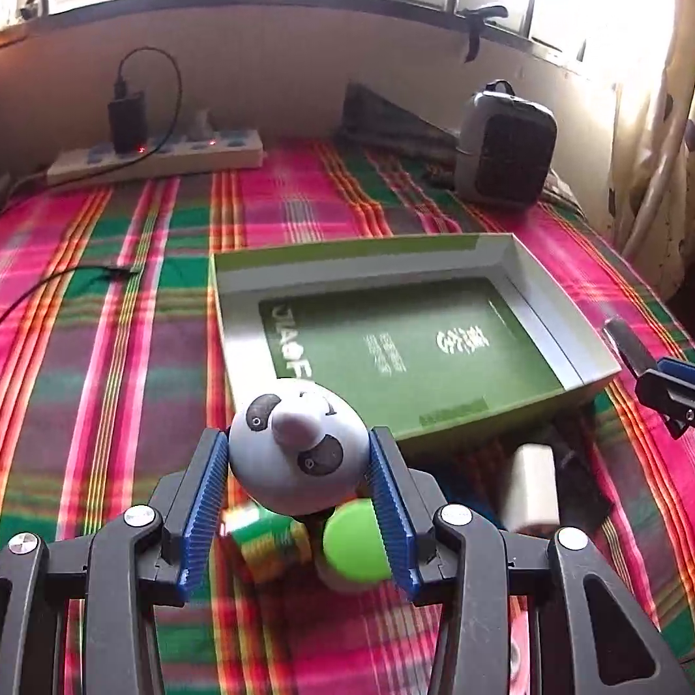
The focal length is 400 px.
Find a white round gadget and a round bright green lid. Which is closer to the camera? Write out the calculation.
White round gadget: at (299, 446), depth ≈ 10.4 cm
Round bright green lid: at (353, 546), depth ≈ 13.4 cm
Depths: 10.4 < 13.4
Closer: white round gadget
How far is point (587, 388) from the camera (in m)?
0.193
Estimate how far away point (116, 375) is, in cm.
21.9
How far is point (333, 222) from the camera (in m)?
0.345
